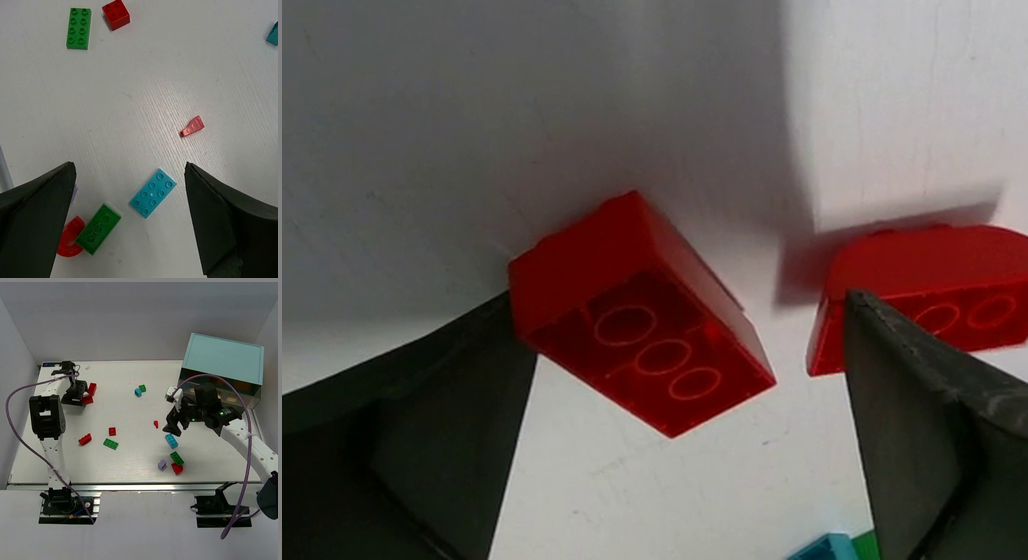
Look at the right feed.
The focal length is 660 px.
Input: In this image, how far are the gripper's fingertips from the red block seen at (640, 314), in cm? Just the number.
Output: 2.0
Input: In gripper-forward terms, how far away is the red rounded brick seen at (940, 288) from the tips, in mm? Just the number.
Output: 5
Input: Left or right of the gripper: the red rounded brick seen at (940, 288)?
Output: right
